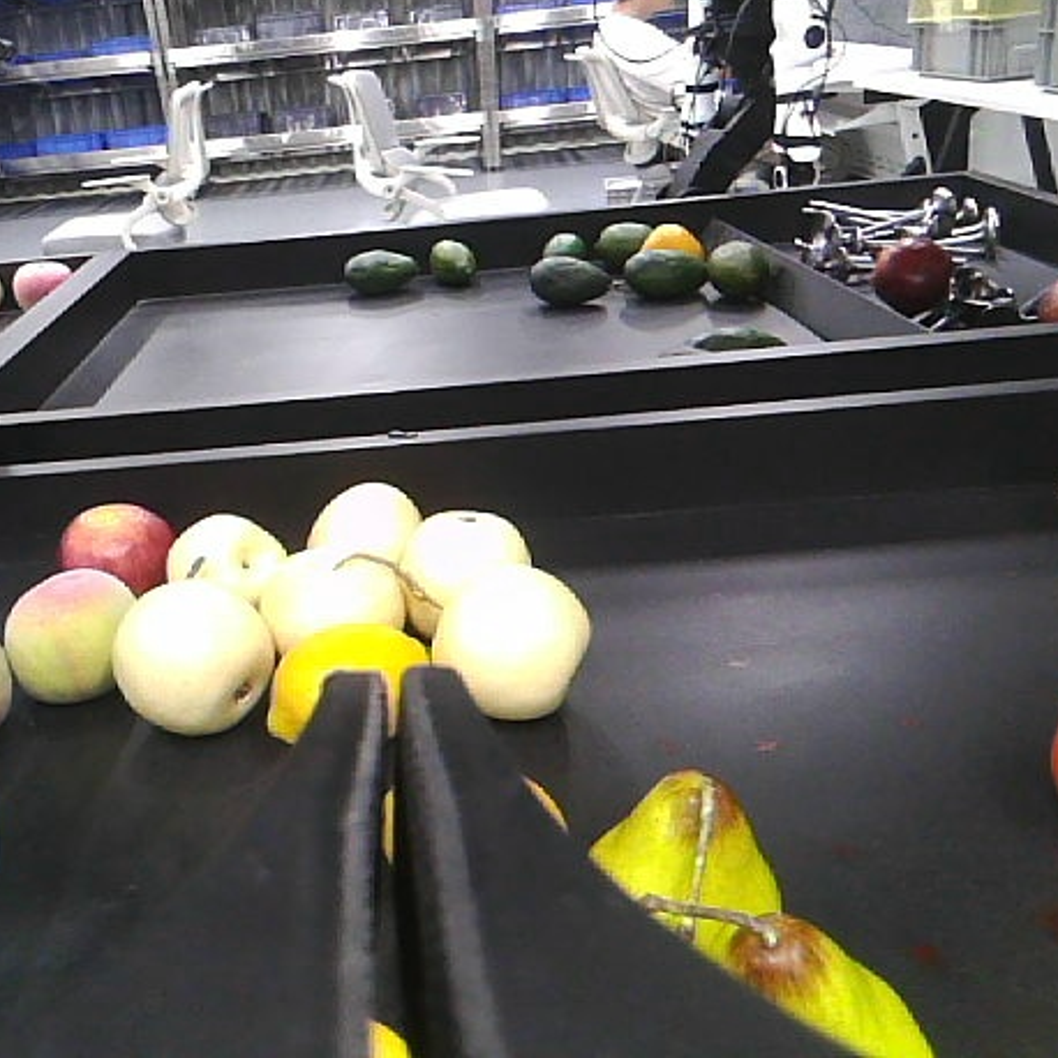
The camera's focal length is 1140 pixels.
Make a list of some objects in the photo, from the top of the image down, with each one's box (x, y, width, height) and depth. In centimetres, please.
1. orange fruit: [640, 224, 67, 35], 140.5 cm
2. red apple: [871, 238, 83, 78], 118.2 cm
3. green avocado: [344, 249, 74, 47], 150.1 cm
4. green avocado: [624, 249, 83, 51], 135.5 cm
5. green avocado: [529, 256, 83, 51], 134.9 cm
6. red apple: [58, 504, 118, 92], 73.7 cm

